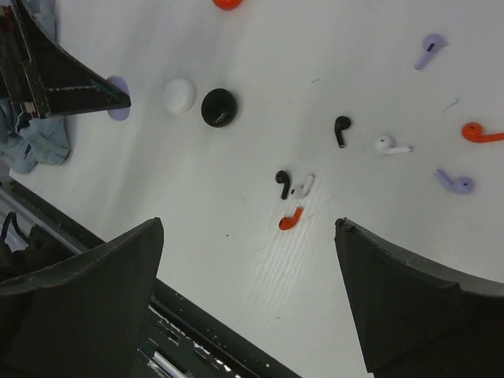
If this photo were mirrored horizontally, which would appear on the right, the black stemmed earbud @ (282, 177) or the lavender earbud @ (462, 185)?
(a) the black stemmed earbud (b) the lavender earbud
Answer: a
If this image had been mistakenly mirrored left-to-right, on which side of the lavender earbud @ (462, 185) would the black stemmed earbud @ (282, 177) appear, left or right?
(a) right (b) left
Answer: a
